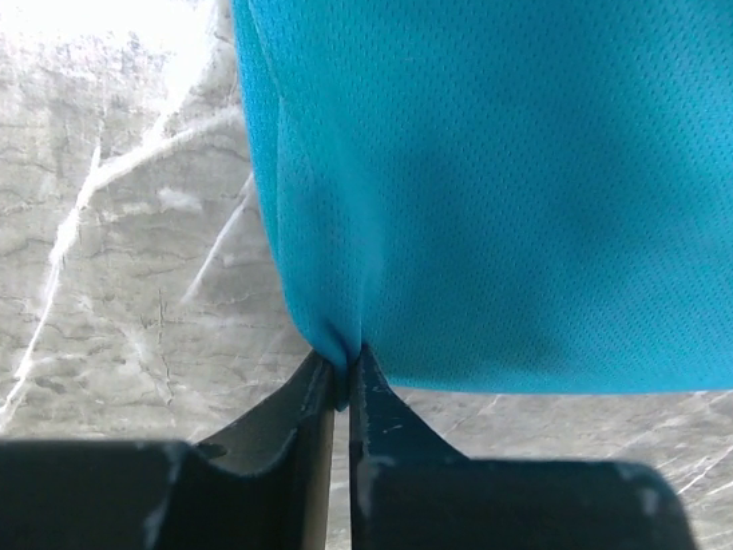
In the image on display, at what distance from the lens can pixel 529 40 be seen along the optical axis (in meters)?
0.092

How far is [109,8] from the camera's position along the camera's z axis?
89 mm

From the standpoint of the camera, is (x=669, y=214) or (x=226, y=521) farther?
(x=669, y=214)

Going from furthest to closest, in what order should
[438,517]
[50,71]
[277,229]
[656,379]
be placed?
[656,379] > [277,229] > [50,71] > [438,517]

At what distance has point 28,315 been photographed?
131 millimetres

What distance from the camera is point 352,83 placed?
9.7 centimetres

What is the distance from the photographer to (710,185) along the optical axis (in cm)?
11.2

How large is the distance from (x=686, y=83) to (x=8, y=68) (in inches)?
4.86

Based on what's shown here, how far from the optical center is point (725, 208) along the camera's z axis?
0.116 m

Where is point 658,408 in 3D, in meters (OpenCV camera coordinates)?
(0.106, 0.048, 0.187)

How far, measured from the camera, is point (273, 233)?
0.386ft

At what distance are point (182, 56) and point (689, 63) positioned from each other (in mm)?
92

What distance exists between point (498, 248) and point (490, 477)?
9.4 cm

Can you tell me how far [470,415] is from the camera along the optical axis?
0.179m

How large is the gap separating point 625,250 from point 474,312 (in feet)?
0.127

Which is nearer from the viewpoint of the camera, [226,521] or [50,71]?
[226,521]

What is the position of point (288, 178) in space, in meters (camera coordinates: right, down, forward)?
(-0.016, -0.019, 0.106)

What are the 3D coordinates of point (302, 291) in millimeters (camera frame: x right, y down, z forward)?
(-15, 4, 124)

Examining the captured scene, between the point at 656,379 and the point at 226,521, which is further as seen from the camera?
the point at 656,379

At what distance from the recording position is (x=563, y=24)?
9.1cm

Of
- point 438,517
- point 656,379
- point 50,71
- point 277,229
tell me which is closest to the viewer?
point 438,517

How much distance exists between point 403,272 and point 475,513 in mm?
97
